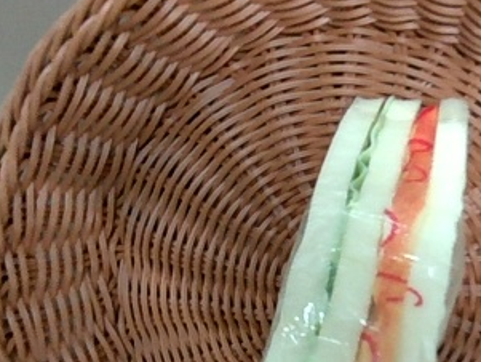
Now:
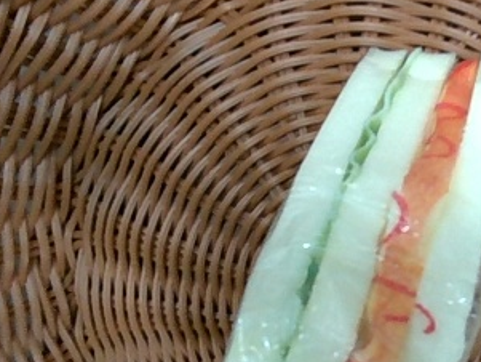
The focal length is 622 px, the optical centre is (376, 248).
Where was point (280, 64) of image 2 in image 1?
[279, 111]
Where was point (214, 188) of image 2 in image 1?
[229, 208]
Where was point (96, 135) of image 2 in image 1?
[134, 168]
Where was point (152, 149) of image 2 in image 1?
[179, 179]
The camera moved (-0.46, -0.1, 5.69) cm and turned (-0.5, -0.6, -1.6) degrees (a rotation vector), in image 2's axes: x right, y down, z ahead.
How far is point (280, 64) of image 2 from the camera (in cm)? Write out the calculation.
Match in image 1: (279, 111)
Lens distortion: small
Corrected for the turn = (279, 111) rotated by (0.5, 0.6, 1.6) degrees = (289, 103)
Disparity in y = 103 - 64 = 39 px
Pixels from centre = 103 - 248 = -145 px
Depth = (focal length * move down - pixels from centre * move ahead) / disparity = (622 * (-0.1) - (-145) * 5.69) / 39 = (-62.2 - (-825.05)) / 39 = 762.85 / 39 = 19.6 cm
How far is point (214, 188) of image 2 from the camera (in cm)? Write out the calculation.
Match in image 1: (229, 208)
Lens distortion: small
Corrected for the turn = (229, 208) rotated by (0.5, 0.6, 1.6) degrees = (237, 199)
Disparity in x = 237 - 214 = 23 px
Pixels from centre = 237 - 376 = -139 px
Depth = (focal length * move right - pixels from centre * move ahead) / disparity = (622 * (-0.46) - (-139) * 5.69) / 23 = (-286.12 - (-790.91)) / 23 = 504.79 / 23 = 21.9 cm
